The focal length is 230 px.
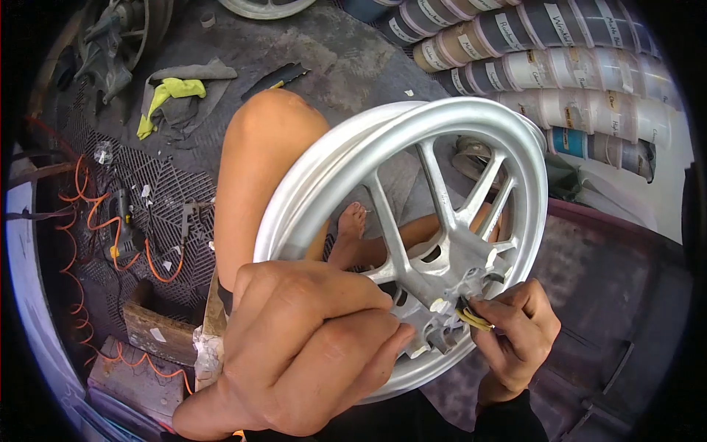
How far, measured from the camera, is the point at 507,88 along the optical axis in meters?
0.555

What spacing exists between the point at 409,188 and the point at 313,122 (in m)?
0.648

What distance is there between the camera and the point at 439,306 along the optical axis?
0.523 feet

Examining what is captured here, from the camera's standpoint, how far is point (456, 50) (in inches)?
21.14

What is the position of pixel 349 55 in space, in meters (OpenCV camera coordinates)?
(-0.019, -0.533, 0.602)

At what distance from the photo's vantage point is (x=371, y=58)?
627 mm

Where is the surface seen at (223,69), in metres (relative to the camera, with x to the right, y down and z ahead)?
(-0.362, -0.407, 0.444)

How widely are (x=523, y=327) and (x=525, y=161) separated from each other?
17.2 centimetres

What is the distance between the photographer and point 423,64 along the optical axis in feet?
2.266

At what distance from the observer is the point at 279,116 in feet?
0.510

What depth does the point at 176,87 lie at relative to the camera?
13.26 inches

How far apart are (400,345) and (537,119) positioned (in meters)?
0.881

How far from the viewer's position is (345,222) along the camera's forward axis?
2.312 feet

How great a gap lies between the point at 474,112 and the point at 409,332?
0.463 feet

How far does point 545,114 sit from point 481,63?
0.939 ft

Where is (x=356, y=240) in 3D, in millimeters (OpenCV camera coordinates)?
(4, 74, 725)

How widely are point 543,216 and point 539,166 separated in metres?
0.090

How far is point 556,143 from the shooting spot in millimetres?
604
